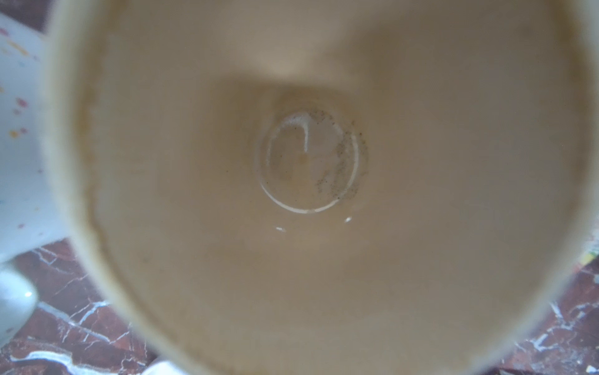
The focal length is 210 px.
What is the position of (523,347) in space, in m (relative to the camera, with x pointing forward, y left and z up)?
(0.137, -0.150, -0.096)

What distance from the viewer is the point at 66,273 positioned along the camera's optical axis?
0.469 ft

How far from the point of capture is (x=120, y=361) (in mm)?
150

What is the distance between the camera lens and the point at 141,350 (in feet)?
0.49

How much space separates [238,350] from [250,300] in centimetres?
1.3

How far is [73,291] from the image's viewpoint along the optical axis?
144 mm

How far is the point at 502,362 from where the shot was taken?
13.9 cm

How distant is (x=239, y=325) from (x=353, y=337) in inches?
1.07

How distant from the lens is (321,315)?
0.06 metres

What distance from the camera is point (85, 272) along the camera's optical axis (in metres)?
0.14

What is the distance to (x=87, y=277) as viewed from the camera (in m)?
0.14

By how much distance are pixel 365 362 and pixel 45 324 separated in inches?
8.83

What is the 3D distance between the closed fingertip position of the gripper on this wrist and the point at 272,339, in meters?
0.05

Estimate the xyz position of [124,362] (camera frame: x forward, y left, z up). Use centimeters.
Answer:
(15.0, 12.0, -11.5)

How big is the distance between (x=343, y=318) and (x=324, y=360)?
1.1 centimetres

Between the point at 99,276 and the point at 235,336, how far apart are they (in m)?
0.03

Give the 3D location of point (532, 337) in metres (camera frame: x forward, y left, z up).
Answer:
(0.136, -0.155, -0.089)

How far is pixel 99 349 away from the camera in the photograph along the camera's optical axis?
149mm
